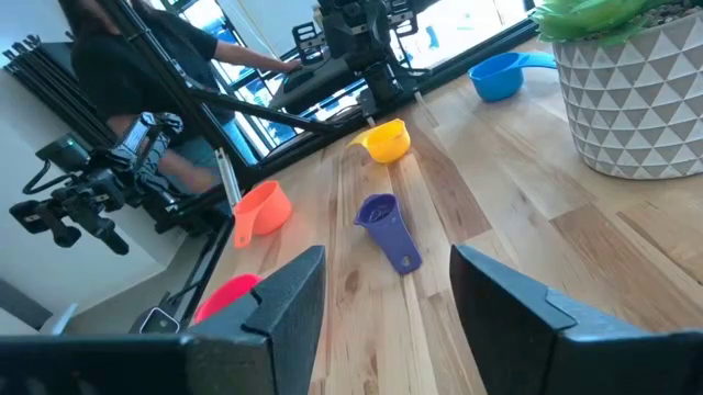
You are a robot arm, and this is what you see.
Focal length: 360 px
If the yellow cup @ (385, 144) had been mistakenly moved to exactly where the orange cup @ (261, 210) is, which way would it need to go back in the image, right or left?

right

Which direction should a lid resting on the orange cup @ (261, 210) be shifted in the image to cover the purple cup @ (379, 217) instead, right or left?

right

